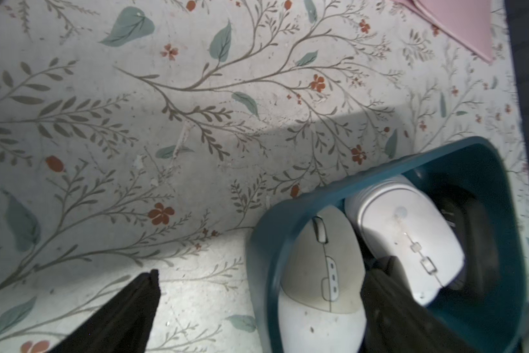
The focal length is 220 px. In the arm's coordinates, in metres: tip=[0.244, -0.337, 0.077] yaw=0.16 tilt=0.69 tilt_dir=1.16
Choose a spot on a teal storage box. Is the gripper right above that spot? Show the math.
Teal storage box: pixel (464, 163)
Spot straight below the gripper: (221, 245)
Error right in the picture ≈ 0.192 m
Error up in the picture ≈ 0.055 m
Picture right, in the arm's axes = (cos(yaw), sin(yaw)) = (cos(0.16), sin(0.16)) = (0.987, 0.159)
Picture up, in the arm's axes = (-sin(yaw), cos(yaw)) = (-0.159, 0.987)
Move = error right × picture right + error up × picture up = 0.192 × (0.987, 0.159) + 0.055 × (-0.159, 0.987) = (0.181, 0.085) m
New position = tip + move = (0.244, -0.337) + (0.181, 0.085) = (0.425, -0.252) m
Distance to move = √(0.181² + 0.085²) = 0.200 m
Lined up (within 0.02 m)? 0.200 ≥ 0.02, so no
